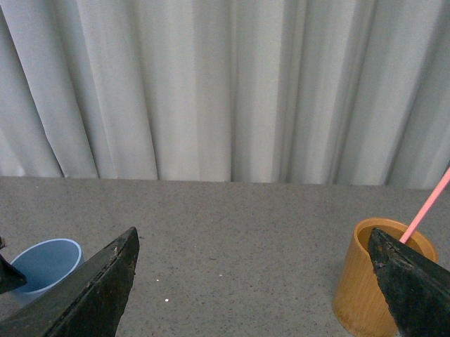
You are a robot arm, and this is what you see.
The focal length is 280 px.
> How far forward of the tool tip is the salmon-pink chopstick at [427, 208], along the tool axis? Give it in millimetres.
That'd be 157 millimetres.
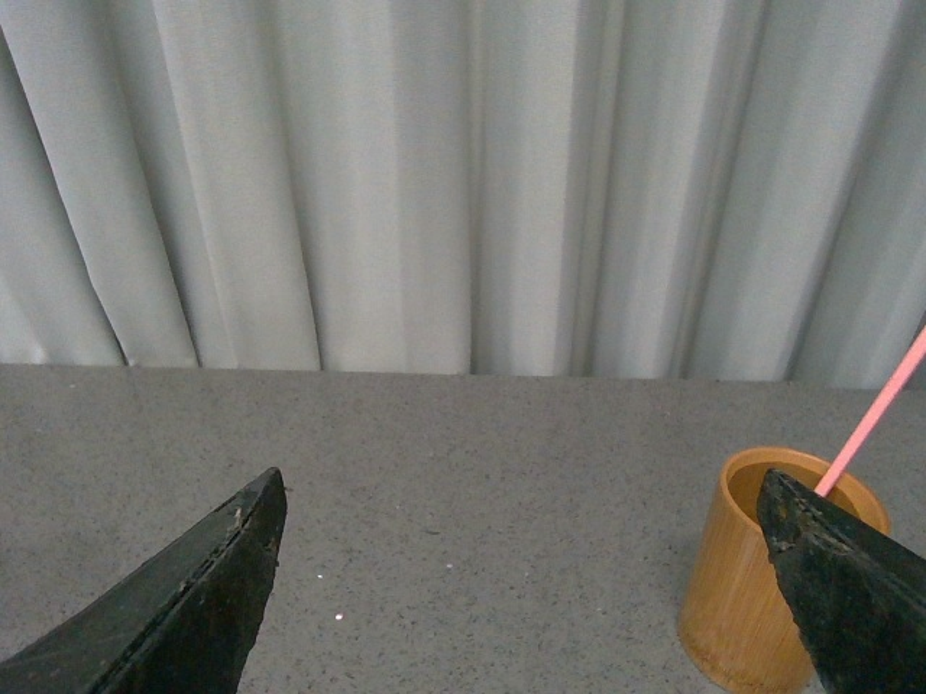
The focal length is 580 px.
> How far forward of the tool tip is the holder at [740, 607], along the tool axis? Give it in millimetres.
That'd be 127 millimetres.
